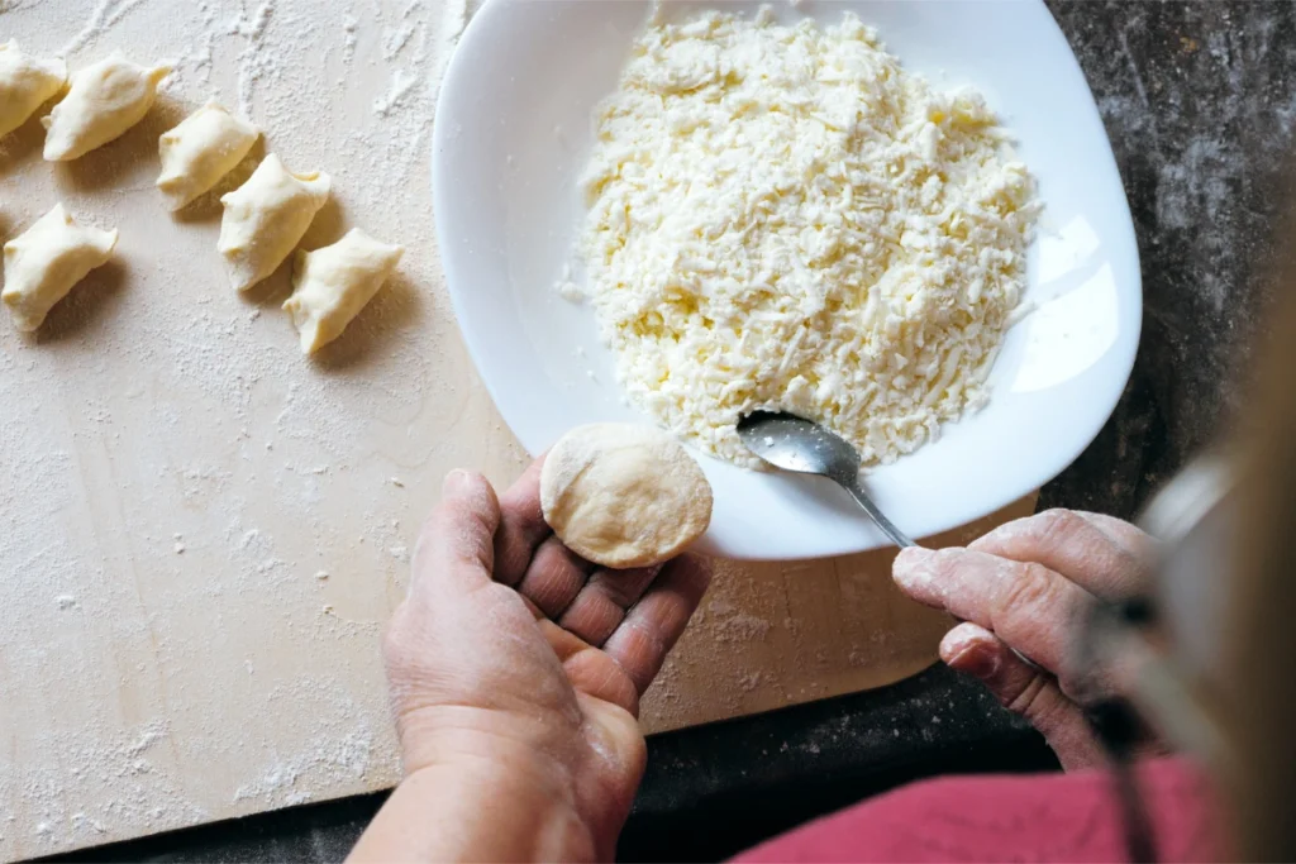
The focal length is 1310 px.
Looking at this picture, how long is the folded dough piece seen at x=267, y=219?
2.0 inches

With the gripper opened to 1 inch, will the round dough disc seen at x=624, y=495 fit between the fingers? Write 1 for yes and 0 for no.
0

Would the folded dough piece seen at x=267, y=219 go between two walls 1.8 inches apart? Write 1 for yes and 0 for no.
1

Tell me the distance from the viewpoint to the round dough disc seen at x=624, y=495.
17.7 inches

